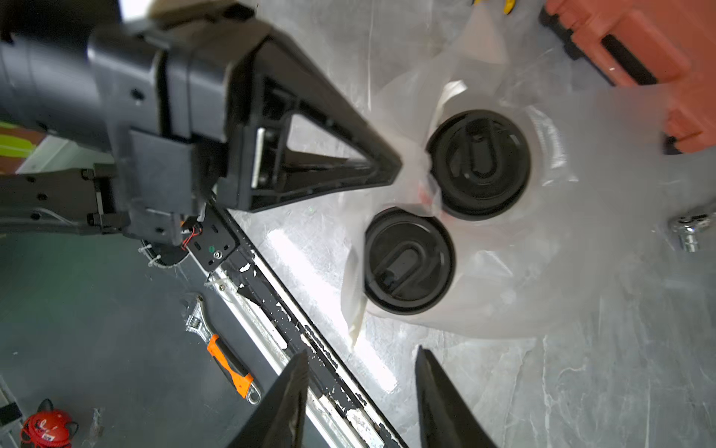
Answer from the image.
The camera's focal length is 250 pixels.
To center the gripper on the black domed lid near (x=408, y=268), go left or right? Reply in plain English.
With respect to the fingers, the black domed lid near (x=408, y=268) is located on the right.
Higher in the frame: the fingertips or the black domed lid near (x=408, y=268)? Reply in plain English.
The black domed lid near (x=408, y=268) is higher in the frame.
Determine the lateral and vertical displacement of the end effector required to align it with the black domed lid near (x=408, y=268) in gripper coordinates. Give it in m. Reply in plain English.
The alignment correction needed for the black domed lid near (x=408, y=268) in the gripper's frame is 0.042 m right and 0.038 m down.
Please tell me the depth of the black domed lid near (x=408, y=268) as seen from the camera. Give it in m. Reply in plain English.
From the viewpoint of this photo, the black domed lid near (x=408, y=268) is 0.211 m away.
